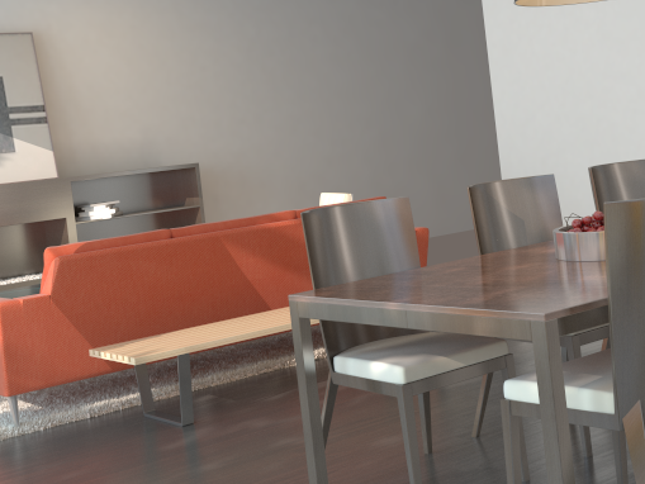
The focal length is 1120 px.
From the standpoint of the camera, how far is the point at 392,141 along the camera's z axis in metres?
12.7

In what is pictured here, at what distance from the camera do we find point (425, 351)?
371 centimetres

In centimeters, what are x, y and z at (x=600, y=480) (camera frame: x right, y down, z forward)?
(90, 78, 368)

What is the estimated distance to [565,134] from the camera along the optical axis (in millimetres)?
8273

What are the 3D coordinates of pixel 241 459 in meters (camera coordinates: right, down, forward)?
(-0.31, 0.85, 4.53)

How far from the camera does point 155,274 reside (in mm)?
5747

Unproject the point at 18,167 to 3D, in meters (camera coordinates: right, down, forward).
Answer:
(-2.62, -0.65, 9.94)

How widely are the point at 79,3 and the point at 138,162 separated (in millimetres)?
1603

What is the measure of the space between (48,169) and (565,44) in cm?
470

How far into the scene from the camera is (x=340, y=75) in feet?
40.3

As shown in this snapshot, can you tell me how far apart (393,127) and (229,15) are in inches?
92.8

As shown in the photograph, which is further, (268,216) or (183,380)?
(268,216)

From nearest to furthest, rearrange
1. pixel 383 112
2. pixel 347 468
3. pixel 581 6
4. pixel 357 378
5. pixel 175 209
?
pixel 357 378 → pixel 347 468 → pixel 581 6 → pixel 175 209 → pixel 383 112

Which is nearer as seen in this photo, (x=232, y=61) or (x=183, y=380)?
(x=183, y=380)

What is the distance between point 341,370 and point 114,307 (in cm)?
215

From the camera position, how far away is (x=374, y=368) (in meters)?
3.63

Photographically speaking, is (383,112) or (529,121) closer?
(529,121)

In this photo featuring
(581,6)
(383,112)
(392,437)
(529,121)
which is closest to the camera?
(392,437)

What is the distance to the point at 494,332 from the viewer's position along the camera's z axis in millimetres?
2922

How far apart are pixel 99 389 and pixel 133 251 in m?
0.90

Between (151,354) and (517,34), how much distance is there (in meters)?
4.61

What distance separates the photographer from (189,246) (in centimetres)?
583

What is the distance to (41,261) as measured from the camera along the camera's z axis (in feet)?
32.0
